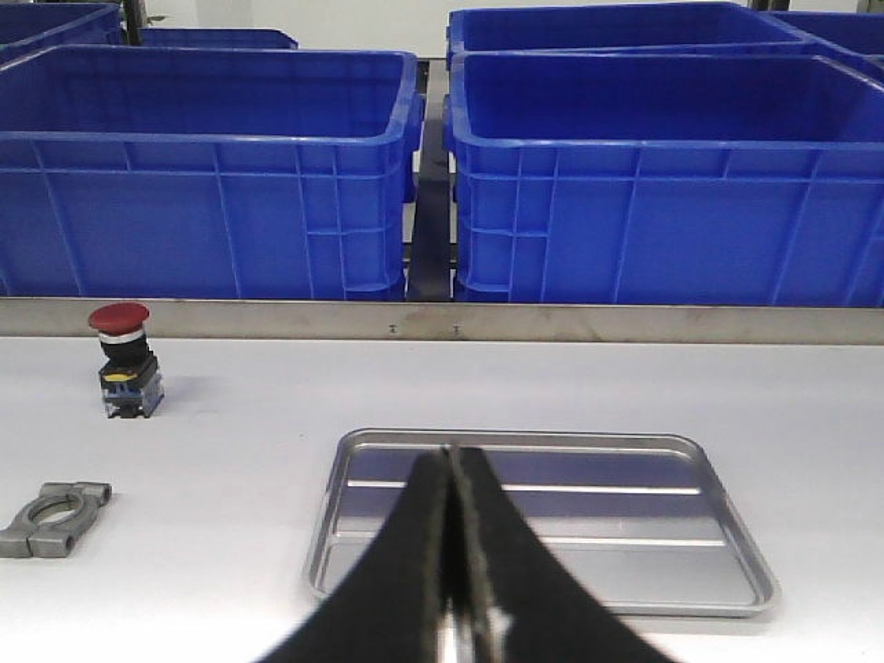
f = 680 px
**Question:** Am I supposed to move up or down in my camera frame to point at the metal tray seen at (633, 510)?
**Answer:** Down.

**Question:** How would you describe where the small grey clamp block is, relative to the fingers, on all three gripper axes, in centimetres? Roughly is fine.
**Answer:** 22 centimeters left, 17 centimeters down, 20 centimeters forward.

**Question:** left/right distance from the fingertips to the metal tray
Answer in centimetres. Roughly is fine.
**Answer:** 11 centimeters right.

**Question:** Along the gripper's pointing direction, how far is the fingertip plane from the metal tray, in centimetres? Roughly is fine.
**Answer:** 24 centimeters.

